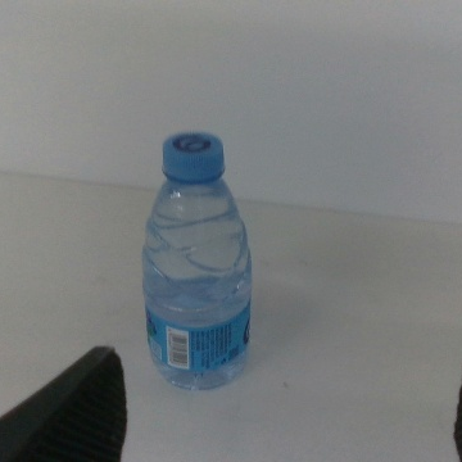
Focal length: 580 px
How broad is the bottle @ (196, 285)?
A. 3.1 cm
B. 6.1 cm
B
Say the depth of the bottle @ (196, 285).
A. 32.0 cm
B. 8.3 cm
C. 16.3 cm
A
